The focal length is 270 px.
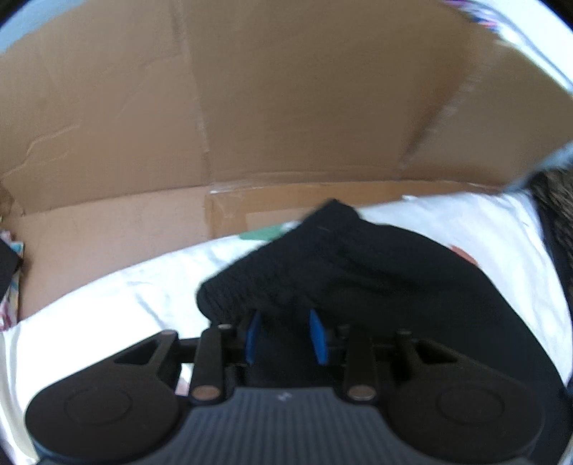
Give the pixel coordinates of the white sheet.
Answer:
(107, 304)

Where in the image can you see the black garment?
[358,272]

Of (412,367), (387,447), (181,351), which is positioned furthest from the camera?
(181,351)

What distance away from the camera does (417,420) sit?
1.70 inches

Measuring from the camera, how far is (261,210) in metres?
0.286

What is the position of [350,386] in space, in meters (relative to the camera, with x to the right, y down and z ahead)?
(0.017, 0.036, 0.060)

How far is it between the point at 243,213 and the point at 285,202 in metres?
0.049

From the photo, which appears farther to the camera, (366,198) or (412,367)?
(366,198)

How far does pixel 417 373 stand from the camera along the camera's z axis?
6.1 centimetres

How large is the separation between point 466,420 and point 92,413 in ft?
0.285

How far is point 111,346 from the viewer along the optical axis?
19.6 cm

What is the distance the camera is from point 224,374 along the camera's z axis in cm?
6.7

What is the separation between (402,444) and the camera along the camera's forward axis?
38 mm

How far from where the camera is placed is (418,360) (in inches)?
2.71

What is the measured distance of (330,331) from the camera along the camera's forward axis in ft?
0.339

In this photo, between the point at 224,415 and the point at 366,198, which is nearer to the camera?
the point at 224,415

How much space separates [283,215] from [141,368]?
0.796 feet

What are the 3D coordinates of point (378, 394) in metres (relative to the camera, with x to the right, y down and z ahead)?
(0.024, 0.038, 0.056)
